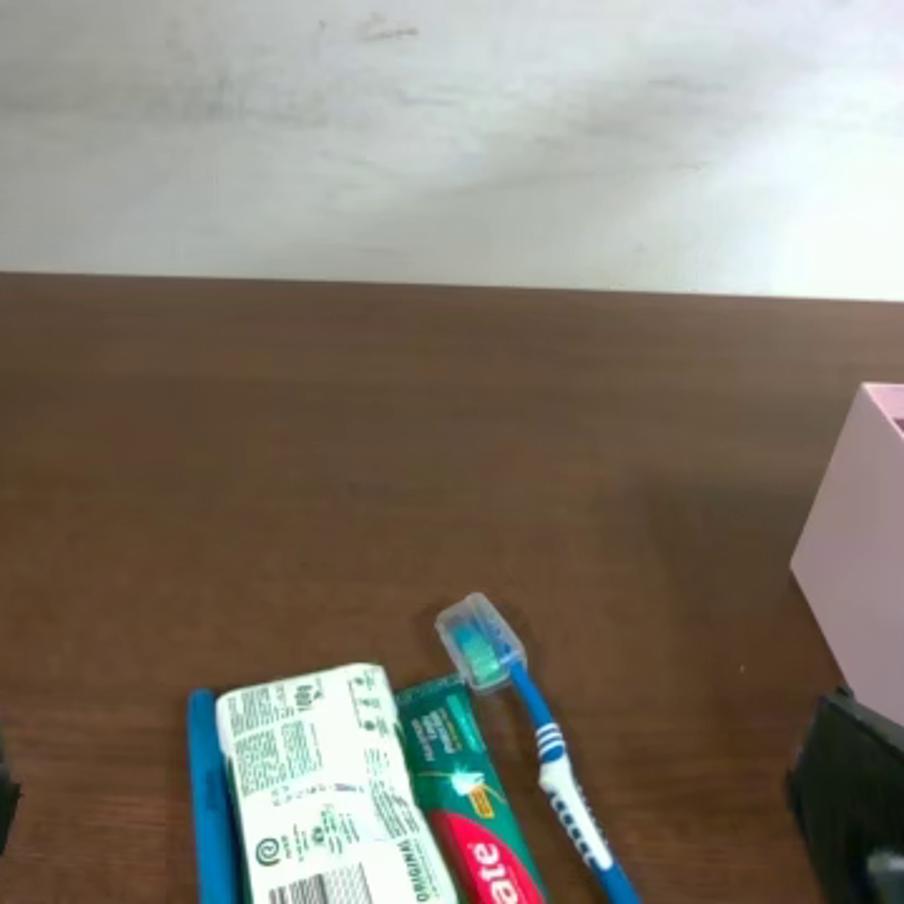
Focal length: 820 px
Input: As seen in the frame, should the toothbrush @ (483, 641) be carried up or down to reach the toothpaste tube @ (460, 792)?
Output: down
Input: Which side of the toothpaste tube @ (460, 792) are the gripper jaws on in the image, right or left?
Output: left
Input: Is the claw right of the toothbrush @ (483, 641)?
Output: no
